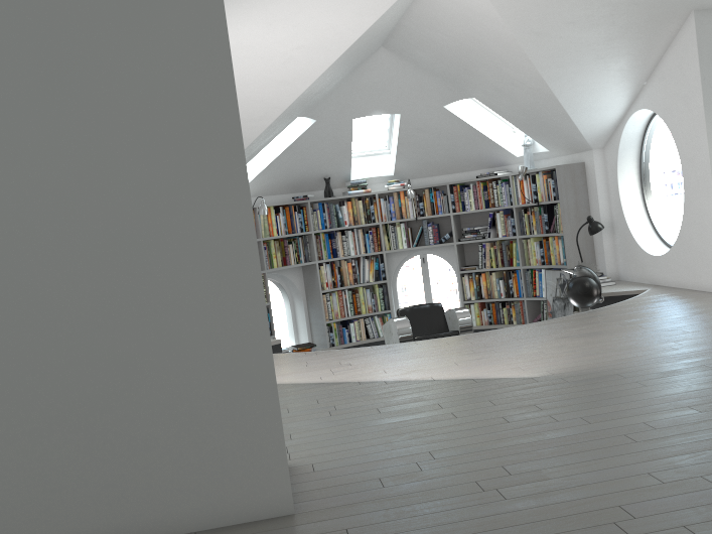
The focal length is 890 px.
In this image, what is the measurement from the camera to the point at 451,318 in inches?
378

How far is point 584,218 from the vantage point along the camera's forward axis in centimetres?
1006

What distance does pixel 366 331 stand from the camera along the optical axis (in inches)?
460

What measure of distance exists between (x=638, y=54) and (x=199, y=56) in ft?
19.2

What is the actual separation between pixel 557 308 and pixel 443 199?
219 centimetres

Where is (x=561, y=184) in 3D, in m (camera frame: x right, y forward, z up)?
(2.33, 10.00, 0.93)

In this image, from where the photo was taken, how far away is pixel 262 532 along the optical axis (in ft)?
10.5

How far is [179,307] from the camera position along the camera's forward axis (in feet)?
10.7

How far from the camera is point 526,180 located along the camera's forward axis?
35.1ft

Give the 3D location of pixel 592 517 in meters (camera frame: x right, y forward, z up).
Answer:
(0.77, 2.87, -0.81)

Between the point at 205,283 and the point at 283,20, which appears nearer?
the point at 205,283

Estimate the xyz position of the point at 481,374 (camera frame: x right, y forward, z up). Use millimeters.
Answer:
(784, 5518, -667)

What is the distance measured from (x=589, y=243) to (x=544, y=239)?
26.1 inches

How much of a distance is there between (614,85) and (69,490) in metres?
6.80

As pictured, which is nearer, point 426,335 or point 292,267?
point 426,335

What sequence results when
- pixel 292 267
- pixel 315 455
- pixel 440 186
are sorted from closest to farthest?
pixel 315 455 → pixel 292 267 → pixel 440 186

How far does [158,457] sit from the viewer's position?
3.28 meters

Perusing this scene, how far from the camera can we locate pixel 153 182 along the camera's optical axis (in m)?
3.24

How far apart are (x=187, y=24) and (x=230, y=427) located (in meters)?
1.46

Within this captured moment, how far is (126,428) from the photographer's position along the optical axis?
3.26 m

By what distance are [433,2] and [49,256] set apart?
204 inches

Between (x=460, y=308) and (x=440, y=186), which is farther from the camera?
(x=440, y=186)

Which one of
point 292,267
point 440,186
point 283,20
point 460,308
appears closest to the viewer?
point 283,20
